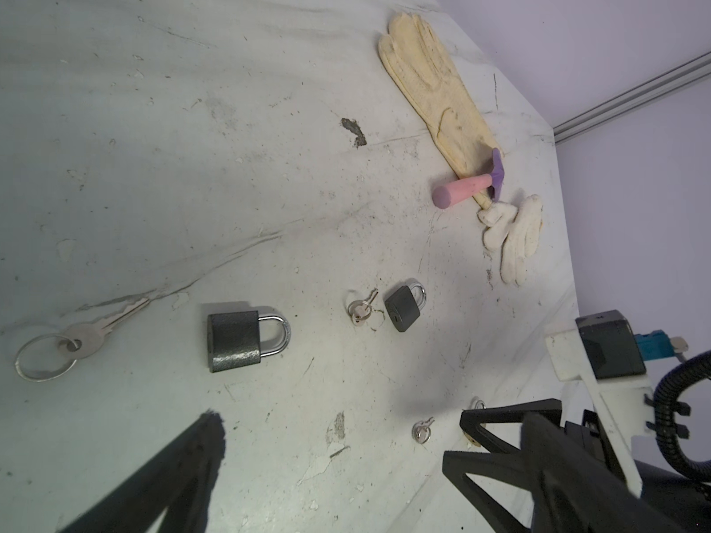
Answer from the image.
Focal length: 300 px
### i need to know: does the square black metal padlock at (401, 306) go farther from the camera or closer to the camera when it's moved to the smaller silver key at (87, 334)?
closer

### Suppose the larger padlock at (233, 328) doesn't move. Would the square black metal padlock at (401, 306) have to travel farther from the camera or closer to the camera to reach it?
closer

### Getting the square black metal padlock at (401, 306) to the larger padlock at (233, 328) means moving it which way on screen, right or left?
left

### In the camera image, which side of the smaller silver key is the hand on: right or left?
right

